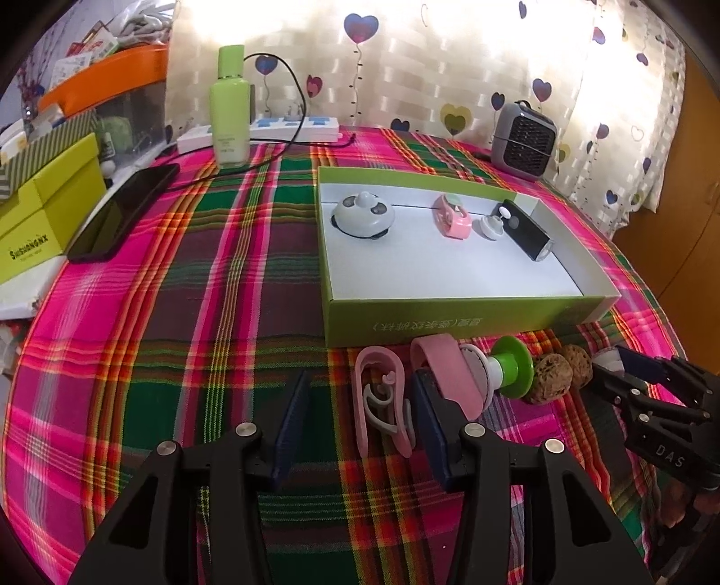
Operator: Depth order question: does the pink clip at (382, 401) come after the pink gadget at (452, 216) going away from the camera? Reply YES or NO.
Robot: NO
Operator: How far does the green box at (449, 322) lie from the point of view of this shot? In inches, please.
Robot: 5.3 inches or so.
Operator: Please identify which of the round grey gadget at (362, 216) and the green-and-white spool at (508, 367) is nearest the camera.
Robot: The green-and-white spool, it seems.
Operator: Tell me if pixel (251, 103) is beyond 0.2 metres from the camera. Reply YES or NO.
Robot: YES
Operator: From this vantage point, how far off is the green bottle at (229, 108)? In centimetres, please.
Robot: I'd estimate 21.6 centimetres.
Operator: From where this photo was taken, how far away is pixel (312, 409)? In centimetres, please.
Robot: About 11.8 centimetres from the camera.
